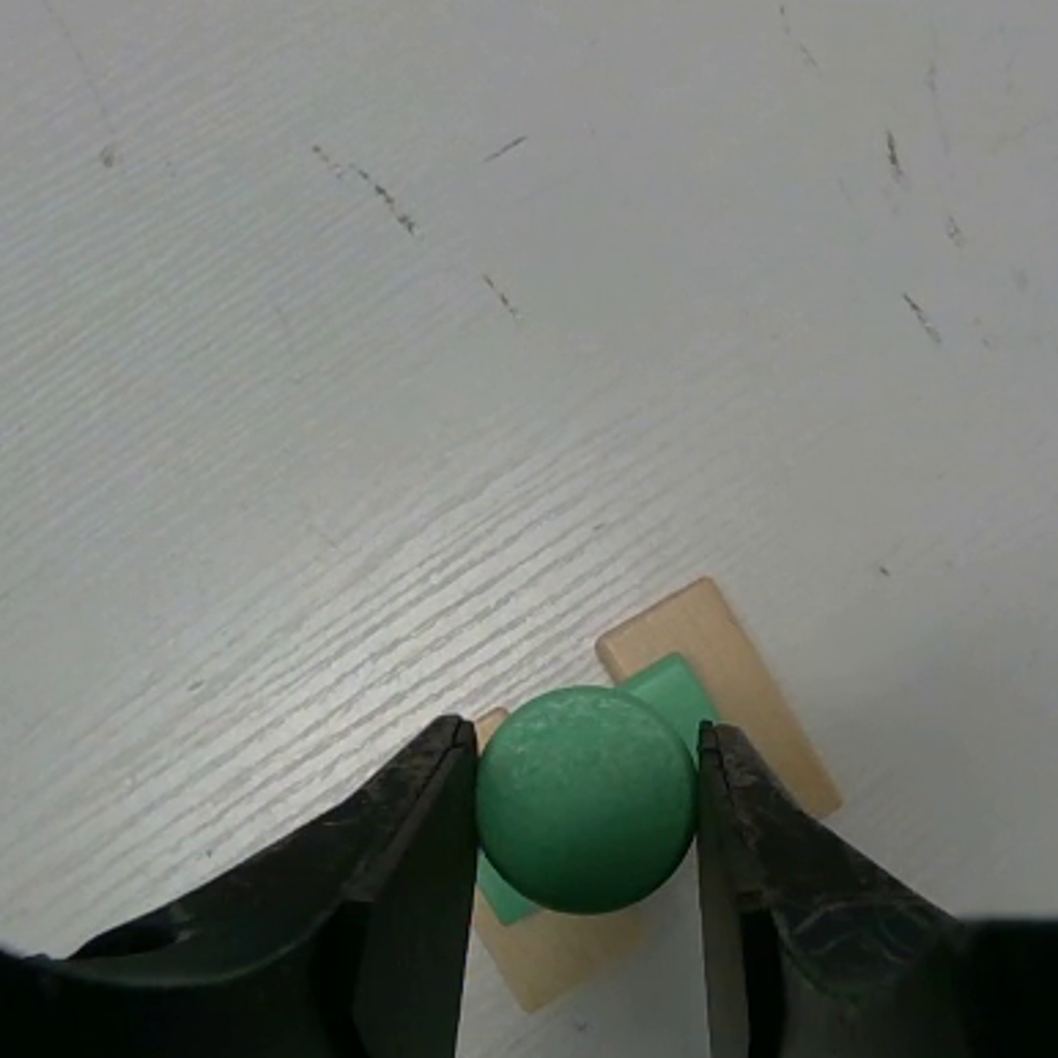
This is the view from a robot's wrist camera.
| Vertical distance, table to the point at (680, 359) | 0 cm. |
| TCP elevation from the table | 10 cm. |
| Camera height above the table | 25 cm. |
